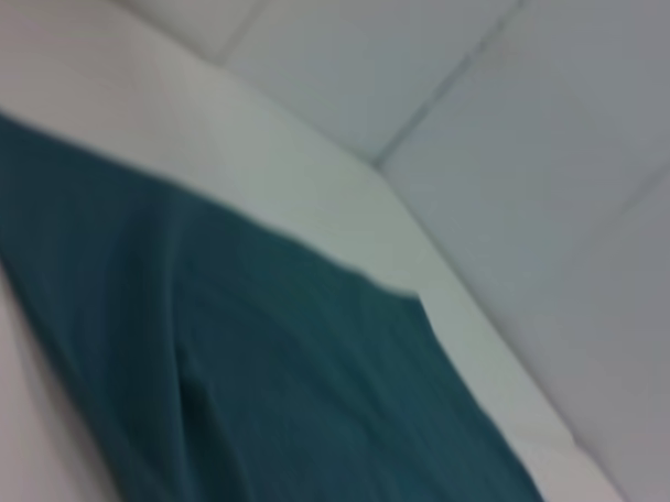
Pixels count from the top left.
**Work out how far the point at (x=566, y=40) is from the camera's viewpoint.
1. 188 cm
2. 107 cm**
2.

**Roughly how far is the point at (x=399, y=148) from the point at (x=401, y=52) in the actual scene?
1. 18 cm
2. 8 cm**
1.

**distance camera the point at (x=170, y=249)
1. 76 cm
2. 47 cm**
2.

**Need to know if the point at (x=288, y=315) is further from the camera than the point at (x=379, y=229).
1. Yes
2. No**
2.

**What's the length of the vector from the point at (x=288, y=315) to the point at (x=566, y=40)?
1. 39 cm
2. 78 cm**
2.

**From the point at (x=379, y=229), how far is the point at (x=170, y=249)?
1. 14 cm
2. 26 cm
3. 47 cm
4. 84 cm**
3.

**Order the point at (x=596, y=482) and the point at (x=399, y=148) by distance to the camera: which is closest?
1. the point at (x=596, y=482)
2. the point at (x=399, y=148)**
1.

